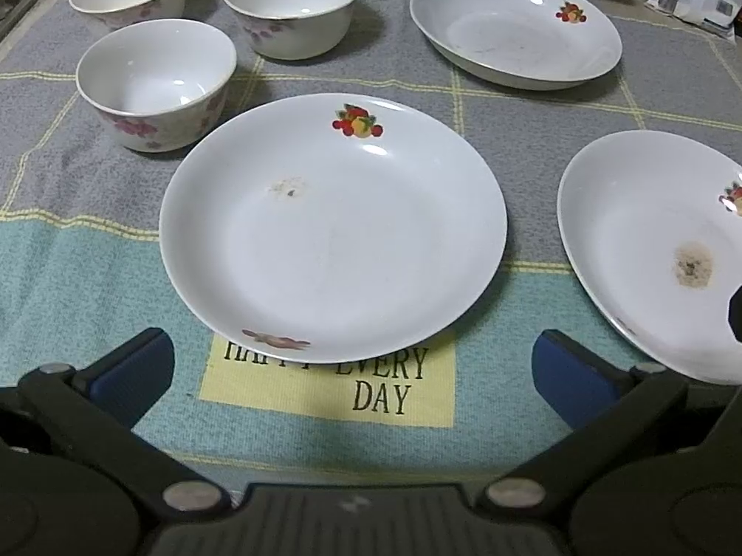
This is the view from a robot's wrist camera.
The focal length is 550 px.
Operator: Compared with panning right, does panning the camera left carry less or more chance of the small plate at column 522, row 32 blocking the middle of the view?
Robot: Less
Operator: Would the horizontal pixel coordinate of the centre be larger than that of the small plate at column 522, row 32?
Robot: No
